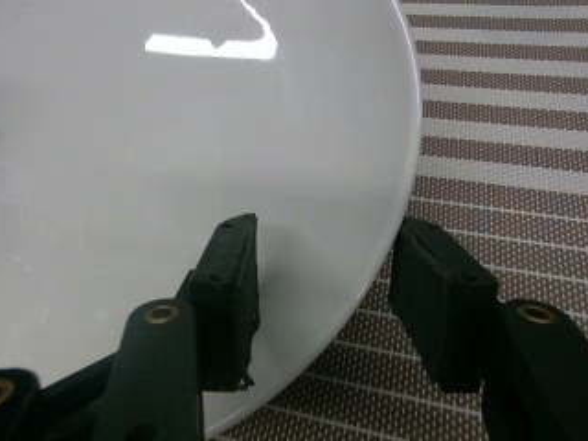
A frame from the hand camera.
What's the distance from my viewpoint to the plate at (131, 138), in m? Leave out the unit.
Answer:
0.133
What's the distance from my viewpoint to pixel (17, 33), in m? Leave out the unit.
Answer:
0.149
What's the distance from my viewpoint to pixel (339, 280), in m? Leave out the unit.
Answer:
0.092
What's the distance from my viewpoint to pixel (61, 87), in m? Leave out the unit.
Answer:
0.144
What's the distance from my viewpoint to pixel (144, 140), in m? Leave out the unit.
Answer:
0.132
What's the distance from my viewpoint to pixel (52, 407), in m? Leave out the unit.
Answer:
0.060
